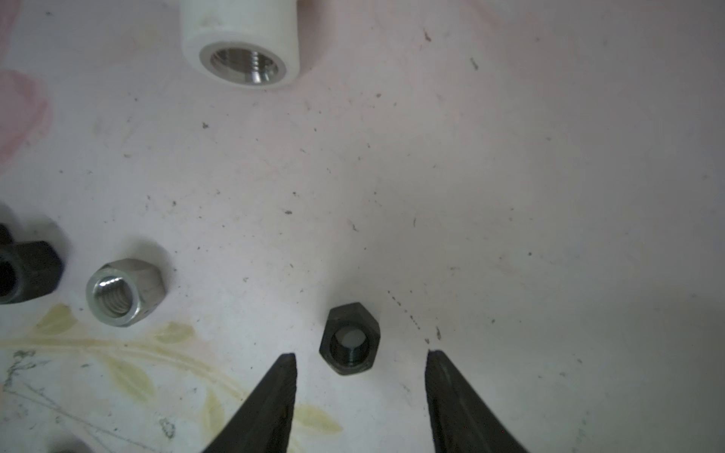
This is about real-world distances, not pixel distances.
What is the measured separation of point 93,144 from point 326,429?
0.168 meters

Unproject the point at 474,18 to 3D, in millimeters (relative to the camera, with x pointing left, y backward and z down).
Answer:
(-51, -112, -84)

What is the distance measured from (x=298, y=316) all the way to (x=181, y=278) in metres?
0.058

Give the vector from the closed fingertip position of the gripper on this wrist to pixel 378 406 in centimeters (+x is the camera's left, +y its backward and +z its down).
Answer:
(-0.9, -2.7, 3.2)

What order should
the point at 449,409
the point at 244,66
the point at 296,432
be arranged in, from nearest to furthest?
the point at 449,409 → the point at 244,66 → the point at 296,432

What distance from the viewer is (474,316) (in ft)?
0.389

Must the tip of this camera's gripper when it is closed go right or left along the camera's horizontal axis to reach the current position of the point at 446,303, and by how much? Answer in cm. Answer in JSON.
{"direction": "right", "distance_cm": 4.0}

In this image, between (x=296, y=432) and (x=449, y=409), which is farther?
(x=296, y=432)

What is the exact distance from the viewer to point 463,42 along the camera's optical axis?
0.112 m

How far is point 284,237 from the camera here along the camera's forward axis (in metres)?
0.118

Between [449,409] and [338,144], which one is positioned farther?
[338,144]

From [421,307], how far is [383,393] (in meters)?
0.043

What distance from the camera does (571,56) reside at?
11.1 centimetres

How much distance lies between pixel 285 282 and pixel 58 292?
11.1 centimetres

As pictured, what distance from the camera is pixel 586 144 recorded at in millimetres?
113

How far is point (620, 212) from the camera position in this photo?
114mm

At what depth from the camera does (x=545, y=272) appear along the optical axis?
116 millimetres

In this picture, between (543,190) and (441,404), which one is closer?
(441,404)

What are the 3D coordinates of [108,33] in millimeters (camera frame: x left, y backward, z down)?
(114, -116, -80)

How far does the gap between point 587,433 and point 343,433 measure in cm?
11.5

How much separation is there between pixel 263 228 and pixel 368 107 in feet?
0.232

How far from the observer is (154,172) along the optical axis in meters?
0.118

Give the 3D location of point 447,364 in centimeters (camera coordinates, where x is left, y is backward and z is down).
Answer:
(-2.9, -8.4, 4.4)

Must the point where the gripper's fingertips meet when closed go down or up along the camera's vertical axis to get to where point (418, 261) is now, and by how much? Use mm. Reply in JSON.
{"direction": "up", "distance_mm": 34}

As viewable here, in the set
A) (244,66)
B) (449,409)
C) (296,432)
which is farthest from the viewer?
(296,432)

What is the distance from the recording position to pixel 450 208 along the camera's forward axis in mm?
116

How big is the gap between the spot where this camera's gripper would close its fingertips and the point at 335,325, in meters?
0.019
